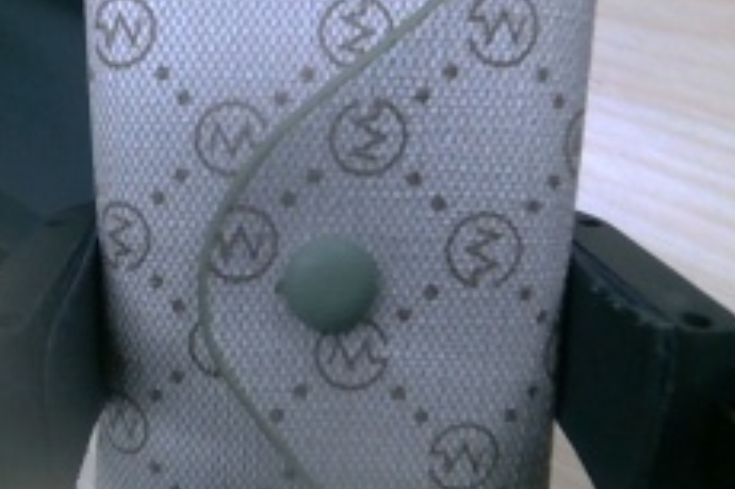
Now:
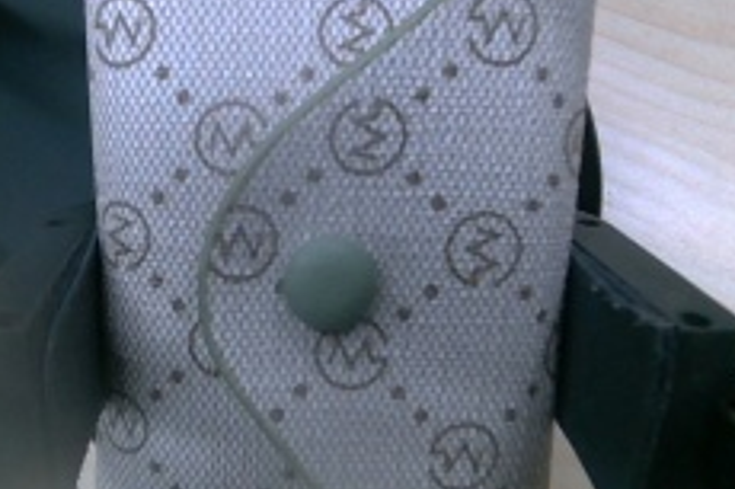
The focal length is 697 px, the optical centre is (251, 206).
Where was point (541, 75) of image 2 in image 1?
moved
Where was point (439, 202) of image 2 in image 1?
moved
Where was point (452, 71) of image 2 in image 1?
moved
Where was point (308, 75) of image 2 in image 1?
moved
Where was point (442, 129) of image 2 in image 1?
moved
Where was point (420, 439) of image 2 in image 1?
moved
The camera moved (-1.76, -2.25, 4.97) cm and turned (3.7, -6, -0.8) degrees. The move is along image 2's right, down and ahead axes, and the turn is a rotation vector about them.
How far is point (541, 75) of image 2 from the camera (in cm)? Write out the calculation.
In image 1: it moved, so can't triangulate
Estimated depth ≈ 7.2 cm
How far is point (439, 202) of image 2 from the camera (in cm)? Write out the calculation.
In image 1: it moved, so can't triangulate
Estimated depth ≈ 7.4 cm
